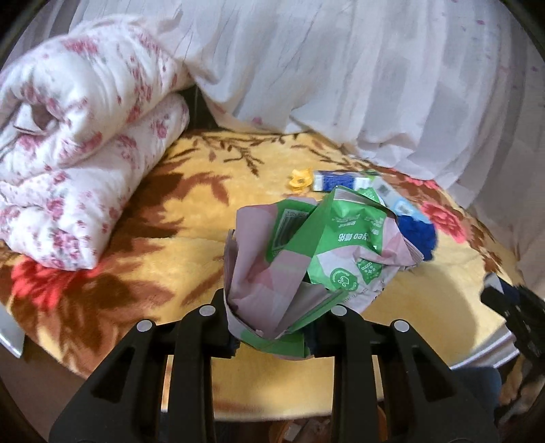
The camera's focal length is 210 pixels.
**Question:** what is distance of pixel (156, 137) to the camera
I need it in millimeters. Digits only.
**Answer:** 325

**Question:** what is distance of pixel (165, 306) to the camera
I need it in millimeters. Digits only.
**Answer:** 170

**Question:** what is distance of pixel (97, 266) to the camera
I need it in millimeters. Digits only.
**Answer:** 169

